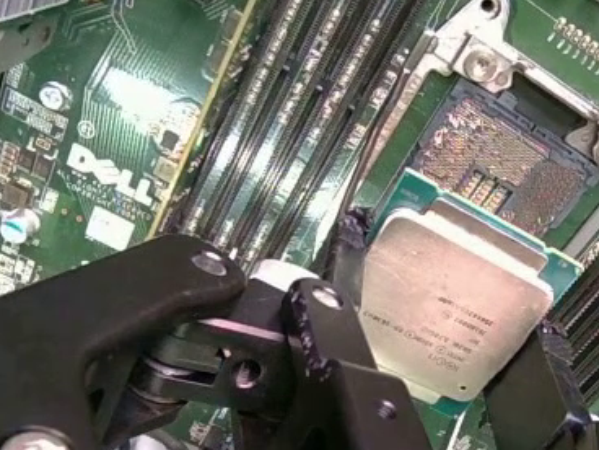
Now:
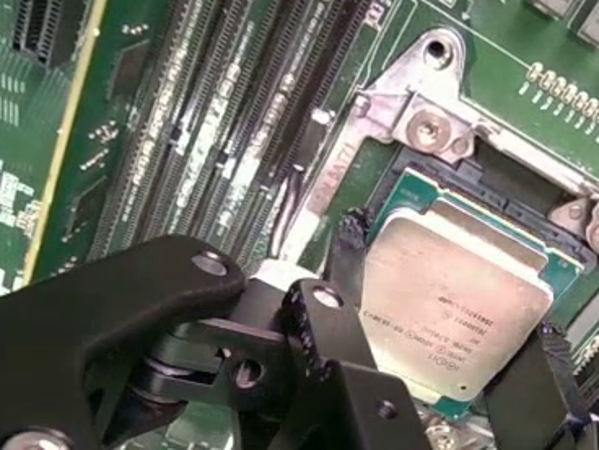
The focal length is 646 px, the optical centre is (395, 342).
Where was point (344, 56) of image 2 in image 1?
[420, 7]
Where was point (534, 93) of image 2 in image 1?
[559, 41]
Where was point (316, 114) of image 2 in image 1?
[395, 51]
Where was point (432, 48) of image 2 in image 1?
[485, 3]
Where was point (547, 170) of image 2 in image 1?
[567, 98]
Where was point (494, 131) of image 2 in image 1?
[528, 67]
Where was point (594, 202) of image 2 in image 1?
out of view
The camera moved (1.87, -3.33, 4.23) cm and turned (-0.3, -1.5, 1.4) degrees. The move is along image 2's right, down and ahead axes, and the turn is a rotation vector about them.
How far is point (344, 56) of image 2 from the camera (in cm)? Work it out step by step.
In image 1: (420, 7)
Lens distortion: small
With the camera's turn undone = (420, 7) rotated by (0.3, 1.5, -1.4) degrees = (429, 2)
Disparity in x = 429 − 344 = 85 px
Pixels from centre = 429 − 395 = 34 px
Depth = (focal length × move right − pixels from centre × move ahead) / disparity = (646 × 1.87 − 34 × 4.23) / 85 = (1208.02 − 143.82) / 85 = 1064.2 / 85 = 12.5 cm
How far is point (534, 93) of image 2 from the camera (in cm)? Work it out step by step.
In image 1: (559, 41)
Lens distortion: small
With the camera's turn undone = (559, 41) rotated by (0.3, 1.5, -1.4) degrees = (570, 31)
Disparity in y = 31 − 93 = -62 px
Pixels from centre = 31 − 342 = -311 px
Depth = (focal length × move down − pixels from centre × move ahead) / disparity = (646 × (-3.33) − (-311) × 4.23) / (-62) = (-2151.18 − (-1315.53)) / (-62) = -835.65 / (-62) = 13.5 cm
